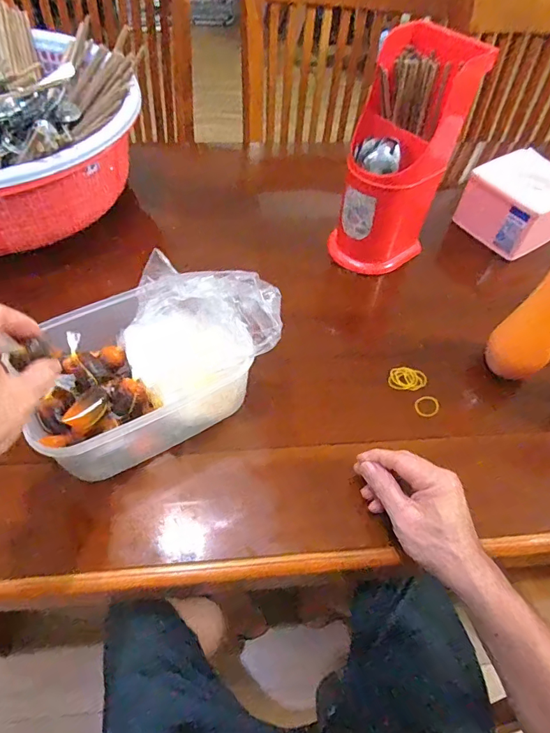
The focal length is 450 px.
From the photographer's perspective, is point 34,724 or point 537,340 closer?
point 537,340

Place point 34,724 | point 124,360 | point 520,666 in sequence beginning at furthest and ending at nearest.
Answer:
1. point 34,724
2. point 124,360
3. point 520,666

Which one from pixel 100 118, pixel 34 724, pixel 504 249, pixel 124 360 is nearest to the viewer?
pixel 124 360

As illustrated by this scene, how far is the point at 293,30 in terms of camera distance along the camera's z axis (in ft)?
2.862

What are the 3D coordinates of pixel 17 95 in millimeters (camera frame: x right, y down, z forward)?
(-357, -375, 616)

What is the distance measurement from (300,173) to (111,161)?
0.583m

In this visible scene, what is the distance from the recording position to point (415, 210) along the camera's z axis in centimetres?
62.5

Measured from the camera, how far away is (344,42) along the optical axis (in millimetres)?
888

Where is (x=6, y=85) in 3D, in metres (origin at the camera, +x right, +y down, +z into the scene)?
(-0.367, -0.384, 0.609)

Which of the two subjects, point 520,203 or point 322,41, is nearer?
point 520,203

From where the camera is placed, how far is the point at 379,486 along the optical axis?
42.4 centimetres

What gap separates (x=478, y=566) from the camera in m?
0.382

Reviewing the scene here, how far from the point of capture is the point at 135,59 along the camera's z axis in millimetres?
633

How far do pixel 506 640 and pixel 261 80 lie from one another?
99.5cm

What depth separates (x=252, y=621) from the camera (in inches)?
38.91

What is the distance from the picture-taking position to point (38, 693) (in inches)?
39.71

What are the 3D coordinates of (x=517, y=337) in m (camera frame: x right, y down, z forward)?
(0.282, -0.033, 0.518)

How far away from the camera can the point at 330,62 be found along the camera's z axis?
0.923 meters

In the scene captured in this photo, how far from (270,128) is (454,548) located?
936mm

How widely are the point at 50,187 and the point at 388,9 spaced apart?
2.264ft

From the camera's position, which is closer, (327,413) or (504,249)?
(504,249)

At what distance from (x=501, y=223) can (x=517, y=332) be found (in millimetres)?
229

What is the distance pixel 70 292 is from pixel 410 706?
747mm
